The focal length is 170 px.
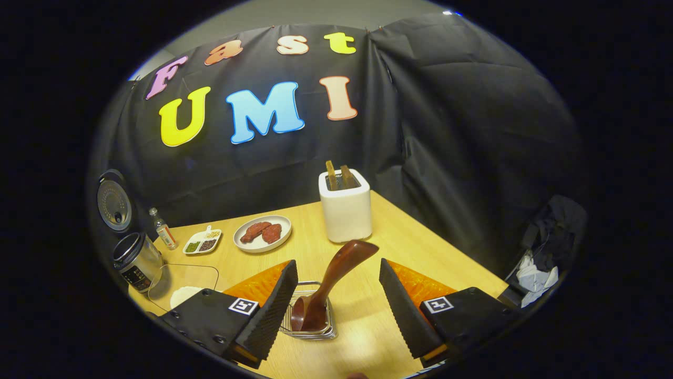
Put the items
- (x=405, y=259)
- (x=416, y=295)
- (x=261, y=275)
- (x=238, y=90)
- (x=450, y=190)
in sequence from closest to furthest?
1. (x=416, y=295)
2. (x=261, y=275)
3. (x=405, y=259)
4. (x=238, y=90)
5. (x=450, y=190)

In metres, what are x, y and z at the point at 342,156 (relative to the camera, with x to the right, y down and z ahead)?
(0.025, -0.211, 0.840)

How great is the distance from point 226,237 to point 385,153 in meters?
0.876

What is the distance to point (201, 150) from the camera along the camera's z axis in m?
0.575

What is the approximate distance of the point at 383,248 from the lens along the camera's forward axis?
397 mm

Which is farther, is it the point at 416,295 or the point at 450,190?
the point at 450,190

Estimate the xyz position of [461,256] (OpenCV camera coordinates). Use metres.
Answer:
(0.298, 0.172, 0.297)

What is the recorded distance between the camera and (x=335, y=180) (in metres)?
0.393

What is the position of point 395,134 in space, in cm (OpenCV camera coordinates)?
(31.6, -36.4, 84.6)

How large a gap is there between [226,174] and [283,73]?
2.067 feet

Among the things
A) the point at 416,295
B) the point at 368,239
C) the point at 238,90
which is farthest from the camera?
the point at 238,90

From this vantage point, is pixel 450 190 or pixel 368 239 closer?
pixel 368 239

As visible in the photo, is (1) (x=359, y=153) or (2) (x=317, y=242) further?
(1) (x=359, y=153)

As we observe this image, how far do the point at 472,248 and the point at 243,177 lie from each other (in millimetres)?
1239

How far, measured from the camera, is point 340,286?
0.967ft

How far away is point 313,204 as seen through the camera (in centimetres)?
72.5

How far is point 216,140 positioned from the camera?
1.954ft

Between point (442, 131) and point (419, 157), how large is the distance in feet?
0.701

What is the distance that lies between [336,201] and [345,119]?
608mm

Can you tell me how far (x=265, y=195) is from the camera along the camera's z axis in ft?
2.477

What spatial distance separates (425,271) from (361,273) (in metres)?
0.141

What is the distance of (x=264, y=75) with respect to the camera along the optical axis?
579mm

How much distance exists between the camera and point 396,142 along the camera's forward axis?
2.825ft
